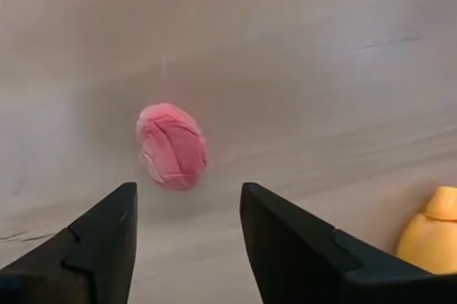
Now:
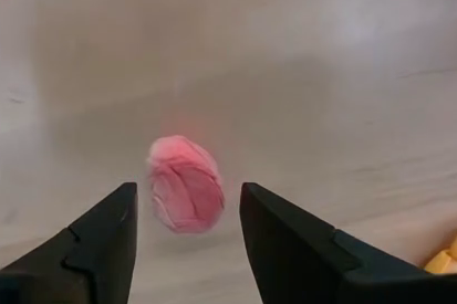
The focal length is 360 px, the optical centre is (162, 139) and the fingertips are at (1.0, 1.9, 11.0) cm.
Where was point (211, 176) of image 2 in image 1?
[193, 133]
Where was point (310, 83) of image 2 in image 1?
[283, 57]
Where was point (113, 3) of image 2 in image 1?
out of view
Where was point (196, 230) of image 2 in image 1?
[182, 186]
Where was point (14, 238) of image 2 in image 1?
[25, 207]
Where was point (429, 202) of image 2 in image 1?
[401, 166]
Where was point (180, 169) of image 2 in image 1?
[166, 127]
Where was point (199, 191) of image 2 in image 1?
[183, 147]
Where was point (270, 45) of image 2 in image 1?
[247, 24]
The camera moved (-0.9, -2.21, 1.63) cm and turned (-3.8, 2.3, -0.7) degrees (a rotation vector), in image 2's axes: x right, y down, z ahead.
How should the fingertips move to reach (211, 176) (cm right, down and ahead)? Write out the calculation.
Match in image 1: (193, 133)
Lens distortion: small
Corrected for the turn = (193, 133) rotated by (3.8, -2.3, 0.7) degrees = (179, 109)
Shift in y = 109 - 176 = -67 px
Pixels from centre = 109 - 139 = -30 px
Depth = (focal length × move down - pixels from centre × move ahead) / shift = (360 × (-2.21) - (-30) × 1.63) / (-67) = (-795.6 - (-48.9)) / (-67) = -746.7 / (-67) = 11.1 cm
Right of the camera = (x - centre x) × depth / focal length = (211 - 162) × 11.1 / 360 = 1.5 cm
Down from the camera = (y - centre y) × depth / focal length = (176 - 139) × 11.1 / 360 = 1.1 cm
Offset = (right, down, depth) - fingertips = (1.5, 1.1, 11.1) - (1.0, 1.9, 11.0) = (0.5, -0.8, 0.1) cm
Between the fingers? yes
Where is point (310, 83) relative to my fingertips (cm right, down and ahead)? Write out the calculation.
Match in image 1: (283, 57)
Lens distortion: small
Corrected for the turn = (283, 57) rotated by (3.8, -2.3, 0.7) degrees = (270, 34)
Shift in y = 34 - 83 = -49 px
Pixels from centre = 34 - 139 = -105 px
Depth = (focal length × move down - pixels from centre × move ahead) / shift = (360 × (-2.21) - (-105) × 1.63) / (-49) = (-795.6 - (-171.15)) / (-49) = -624.45 / (-49) = 12.7 cm
Right of the camera = (x - centre x) × depth / focal length = (310 - 162) × 12.7 / 360 = 5.2 cm
Down from the camera = (y - centre y) × depth / focal length = (83 - 139) × 12.7 / 360 = -2.0 cm
Offset = (right, down, depth) - fingertips = (5.2, -2.0, 12.7) - (1.0, 1.9, 11.0) = (4.2, -3.9, 1.7) cm
Between the fingers? no
